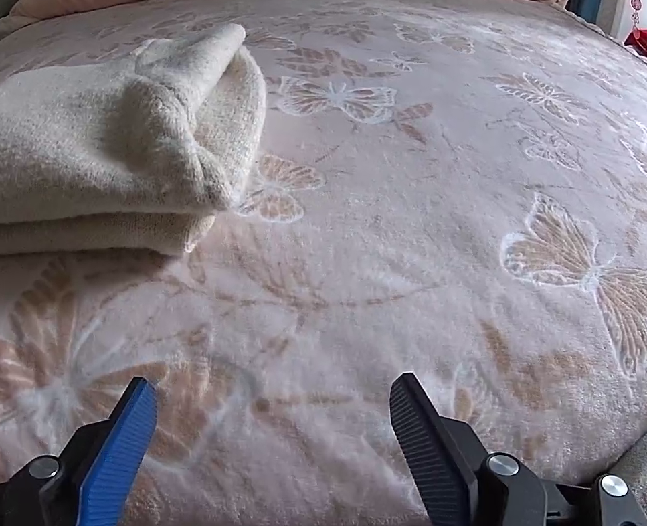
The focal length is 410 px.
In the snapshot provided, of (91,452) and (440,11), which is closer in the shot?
(91,452)

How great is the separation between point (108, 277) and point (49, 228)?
4.3cm

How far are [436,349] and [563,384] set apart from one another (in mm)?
66

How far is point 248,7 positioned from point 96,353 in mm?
696

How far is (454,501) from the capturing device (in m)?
0.07

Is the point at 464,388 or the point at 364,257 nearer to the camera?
the point at 464,388

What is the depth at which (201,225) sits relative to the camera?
0.608 ft

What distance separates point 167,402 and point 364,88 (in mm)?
326

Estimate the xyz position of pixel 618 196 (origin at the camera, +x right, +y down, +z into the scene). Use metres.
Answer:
(0.252, -0.058, 0.281)

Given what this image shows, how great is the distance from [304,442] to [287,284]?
2.96 inches

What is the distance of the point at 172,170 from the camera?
0.524 feet

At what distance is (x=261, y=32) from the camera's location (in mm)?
499

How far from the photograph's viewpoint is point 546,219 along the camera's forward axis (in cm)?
24.3

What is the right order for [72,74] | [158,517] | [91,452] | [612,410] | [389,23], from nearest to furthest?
[91,452]
[158,517]
[612,410]
[72,74]
[389,23]

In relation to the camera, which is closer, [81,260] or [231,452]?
[231,452]

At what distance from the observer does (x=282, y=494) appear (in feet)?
0.42

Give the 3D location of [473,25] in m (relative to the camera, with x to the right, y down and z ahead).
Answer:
(0.293, -0.442, 0.649)

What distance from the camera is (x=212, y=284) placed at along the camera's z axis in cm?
18.7

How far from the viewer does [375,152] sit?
28.1cm

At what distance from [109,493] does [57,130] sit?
19.0cm

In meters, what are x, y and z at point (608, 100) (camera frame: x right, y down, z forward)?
(0.431, -0.241, 0.472)

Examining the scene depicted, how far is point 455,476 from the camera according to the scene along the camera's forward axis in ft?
0.24

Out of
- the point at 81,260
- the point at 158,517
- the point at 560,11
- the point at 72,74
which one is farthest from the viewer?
the point at 560,11
